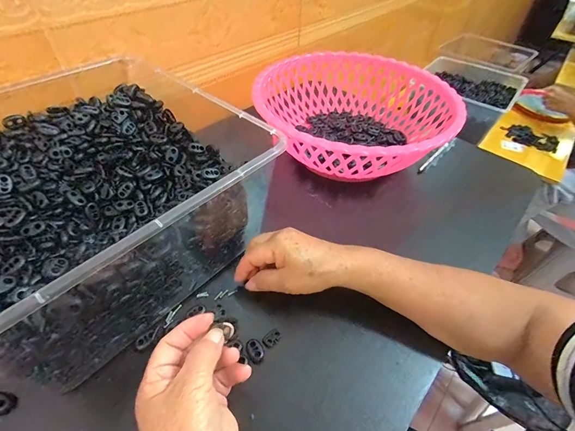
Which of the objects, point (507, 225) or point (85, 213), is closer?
point (85, 213)

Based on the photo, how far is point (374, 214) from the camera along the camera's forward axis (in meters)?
1.160

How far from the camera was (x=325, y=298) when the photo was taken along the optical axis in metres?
0.334

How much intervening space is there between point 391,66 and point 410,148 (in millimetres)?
254

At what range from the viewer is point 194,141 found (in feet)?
1.254

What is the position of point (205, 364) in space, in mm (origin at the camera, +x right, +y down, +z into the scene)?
(-58, 106, 216)

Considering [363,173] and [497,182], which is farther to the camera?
[497,182]

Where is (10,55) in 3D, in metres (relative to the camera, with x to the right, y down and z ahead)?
(-0.296, -0.170, 0.326)

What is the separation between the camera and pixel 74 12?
0.352 metres

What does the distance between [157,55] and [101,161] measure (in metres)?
0.193

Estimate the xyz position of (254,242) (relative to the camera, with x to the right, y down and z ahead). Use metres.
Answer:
(-0.036, 0.030, 0.336)

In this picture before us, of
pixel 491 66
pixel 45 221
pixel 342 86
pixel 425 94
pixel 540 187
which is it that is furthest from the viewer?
pixel 491 66

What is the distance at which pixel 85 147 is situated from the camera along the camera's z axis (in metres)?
0.355

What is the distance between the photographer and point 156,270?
26.2 cm

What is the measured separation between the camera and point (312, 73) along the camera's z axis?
555mm

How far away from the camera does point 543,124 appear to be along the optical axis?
100.2 cm

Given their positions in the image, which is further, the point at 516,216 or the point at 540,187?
the point at 516,216

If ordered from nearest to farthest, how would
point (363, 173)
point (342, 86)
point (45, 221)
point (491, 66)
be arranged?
point (45, 221)
point (363, 173)
point (342, 86)
point (491, 66)

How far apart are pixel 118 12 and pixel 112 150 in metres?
0.177

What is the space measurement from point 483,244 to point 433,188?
1.003ft

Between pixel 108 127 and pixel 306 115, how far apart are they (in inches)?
12.78

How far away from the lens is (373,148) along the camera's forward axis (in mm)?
357

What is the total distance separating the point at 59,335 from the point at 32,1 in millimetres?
344
